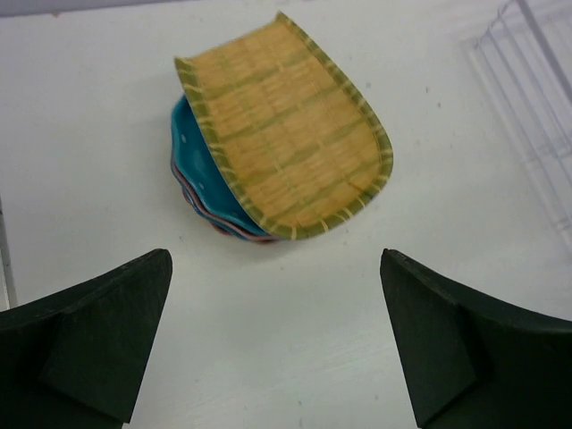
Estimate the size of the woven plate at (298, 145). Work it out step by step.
Real size ~ 20.4 cm
Edges: (240, 37), (341, 222)
Size in the image = sqrt((341 - 240)**2 + (222 - 37)**2) = 211 px
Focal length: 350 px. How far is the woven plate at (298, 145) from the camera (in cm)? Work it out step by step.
Distance = focal length * real size / size in the image = 350 * 20.4 / 211 = 33.8 cm
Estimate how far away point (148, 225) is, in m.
0.40
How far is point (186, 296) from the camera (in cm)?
39.3
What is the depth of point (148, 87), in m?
0.43
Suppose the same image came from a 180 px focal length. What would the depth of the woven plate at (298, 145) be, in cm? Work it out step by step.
Distance = focal length * real size / size in the image = 180 * 20.4 / 211 = 17.4 cm
